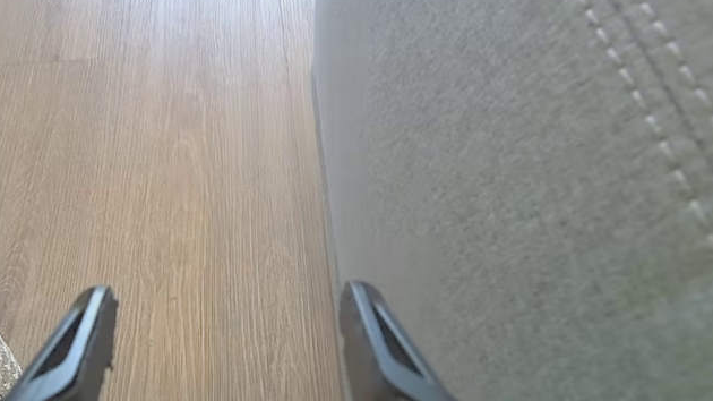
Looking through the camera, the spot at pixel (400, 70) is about 20.1 centimetres away.
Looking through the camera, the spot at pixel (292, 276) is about 47.7 centimetres away.
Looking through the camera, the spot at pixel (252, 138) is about 55.9 centimetres away.
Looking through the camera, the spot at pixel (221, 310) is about 44.9 centimetres away.
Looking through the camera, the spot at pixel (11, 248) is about 45.4 centimetres away.
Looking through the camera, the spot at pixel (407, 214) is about 18.7 centimetres away.
